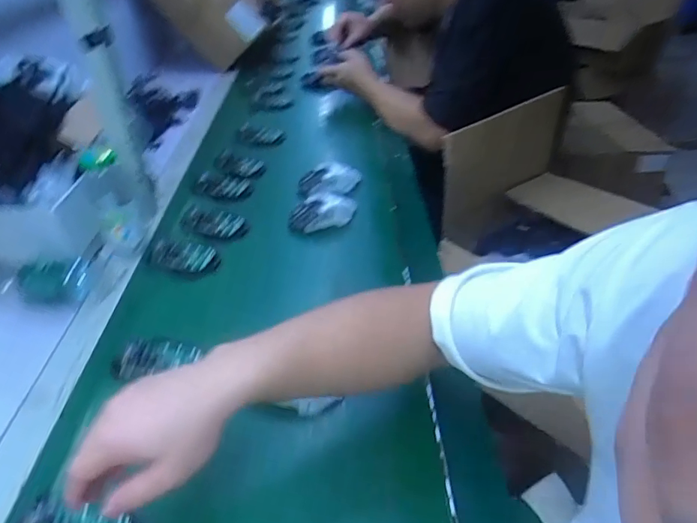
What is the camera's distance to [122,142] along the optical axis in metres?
0.715

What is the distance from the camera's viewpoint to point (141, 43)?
148.0 centimetres

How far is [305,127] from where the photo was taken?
1.149 metres

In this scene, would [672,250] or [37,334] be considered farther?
[37,334]

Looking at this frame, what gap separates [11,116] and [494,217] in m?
0.811

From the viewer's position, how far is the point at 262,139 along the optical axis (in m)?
1.050

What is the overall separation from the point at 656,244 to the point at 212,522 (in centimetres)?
41.1

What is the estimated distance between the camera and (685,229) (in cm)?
27.9

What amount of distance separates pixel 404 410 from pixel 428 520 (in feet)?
0.340

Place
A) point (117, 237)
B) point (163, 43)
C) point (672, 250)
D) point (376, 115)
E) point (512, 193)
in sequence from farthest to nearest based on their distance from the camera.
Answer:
point (163, 43), point (376, 115), point (512, 193), point (117, 237), point (672, 250)

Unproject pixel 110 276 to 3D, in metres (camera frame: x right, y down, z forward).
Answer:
(-0.344, 0.022, 0.666)

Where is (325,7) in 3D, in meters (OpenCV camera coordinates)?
(-0.116, -1.234, 2.348)

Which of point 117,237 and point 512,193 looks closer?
point 117,237

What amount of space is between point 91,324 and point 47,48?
0.484 meters

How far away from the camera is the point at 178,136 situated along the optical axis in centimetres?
112.6

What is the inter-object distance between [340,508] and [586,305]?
0.301 metres

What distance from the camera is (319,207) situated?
30.61 inches

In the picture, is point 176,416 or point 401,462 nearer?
point 176,416

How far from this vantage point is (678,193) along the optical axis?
1.986 m

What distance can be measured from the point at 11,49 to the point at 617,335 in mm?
940

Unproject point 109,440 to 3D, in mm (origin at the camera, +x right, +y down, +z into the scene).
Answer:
(-169, 126, 326)

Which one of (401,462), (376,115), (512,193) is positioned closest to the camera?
(401,462)

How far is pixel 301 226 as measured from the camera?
767mm
